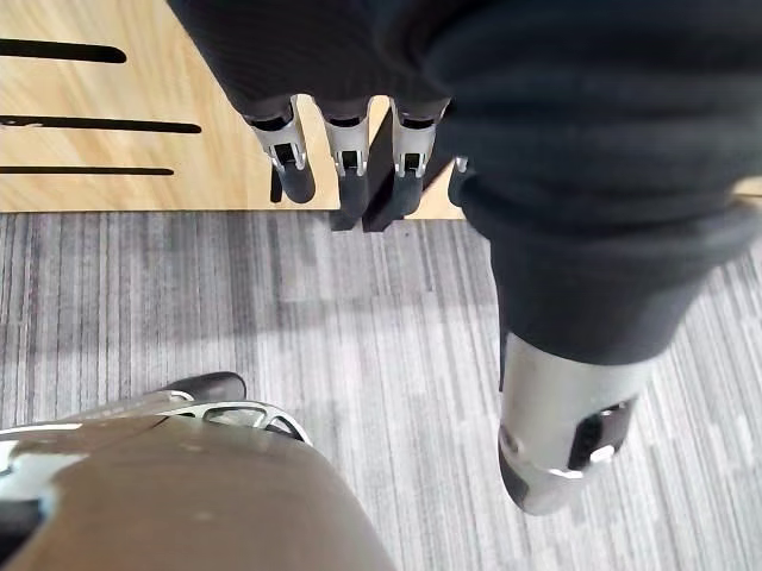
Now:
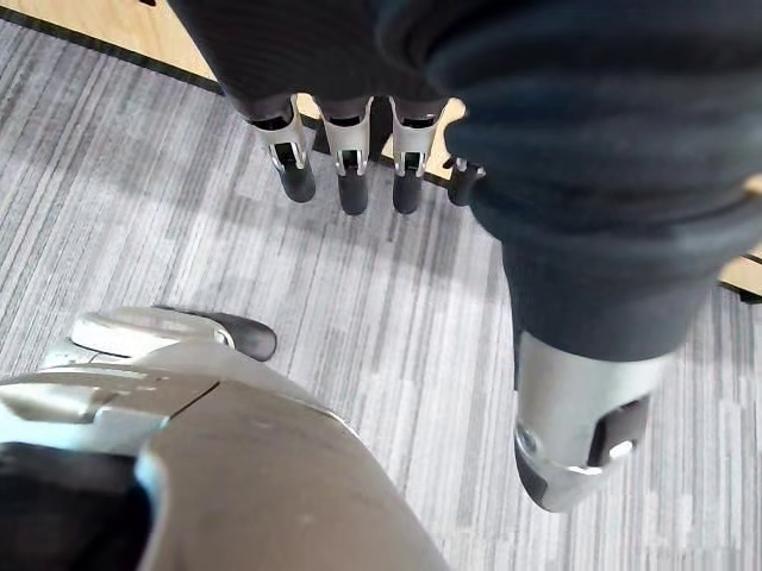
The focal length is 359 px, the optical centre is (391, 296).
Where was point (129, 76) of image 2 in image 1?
[137, 226]
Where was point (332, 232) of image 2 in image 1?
[378, 303]
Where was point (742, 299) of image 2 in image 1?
hidden
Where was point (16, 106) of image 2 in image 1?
[39, 299]
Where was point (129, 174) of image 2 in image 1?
[179, 324]
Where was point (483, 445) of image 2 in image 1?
hidden
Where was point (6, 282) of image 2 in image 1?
hidden
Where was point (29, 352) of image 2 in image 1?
hidden
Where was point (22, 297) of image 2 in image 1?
hidden
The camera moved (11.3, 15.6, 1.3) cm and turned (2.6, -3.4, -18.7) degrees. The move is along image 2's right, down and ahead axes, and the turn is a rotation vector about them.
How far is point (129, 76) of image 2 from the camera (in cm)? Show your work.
Match in image 1: (137, 226)
Lens distortion: small
Corrected for the turn = (137, 226) rotated by (-2.6, 3.4, 18.7) degrees = (201, 174)
Parallax in y = 174 − 76 = 98 px
Pixels from centre = 174 − 296 = -122 px
Depth = (focal length × move down − pixels from centre × move ahead) / parallax = (359 × 15.6 − (-122) × 1.3) / 98 = (5600.4 − (-158.6)) / 98 = 5759 / 98 = 58.8 cm
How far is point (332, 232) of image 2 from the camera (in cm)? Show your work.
Match in image 1: (378, 303)
Lens distortion: small
Corrected for the turn = (378, 303) rotated by (-2.6, 3.4, 18.7) degrees = (395, 318)
Parallax in y = 318 − 232 = 86 px
Pixels from centre = 318 − 296 = 22 px
Depth = (focal length × move down − pixels from centre × move ahead) / parallax = (359 × 15.6 − 22 × 1.3) / 86 = (5600.4 − 28.6) / 86 = 5571.8 / 86 = 64.8 cm
